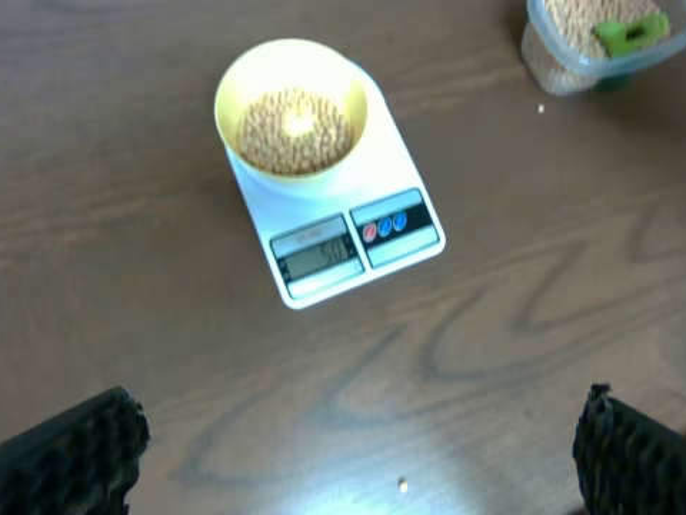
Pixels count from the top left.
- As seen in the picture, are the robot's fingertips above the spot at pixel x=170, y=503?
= yes
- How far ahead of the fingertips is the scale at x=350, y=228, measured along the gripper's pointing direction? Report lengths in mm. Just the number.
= 302
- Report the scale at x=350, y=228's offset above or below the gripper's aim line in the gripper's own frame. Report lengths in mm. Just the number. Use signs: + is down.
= 82
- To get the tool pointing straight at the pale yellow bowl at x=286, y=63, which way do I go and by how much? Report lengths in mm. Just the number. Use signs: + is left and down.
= 65, -48
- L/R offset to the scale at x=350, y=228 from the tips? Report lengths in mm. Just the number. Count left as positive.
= 13
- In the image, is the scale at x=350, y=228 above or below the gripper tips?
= above
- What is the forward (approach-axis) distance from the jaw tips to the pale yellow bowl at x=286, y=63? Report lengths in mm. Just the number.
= 341
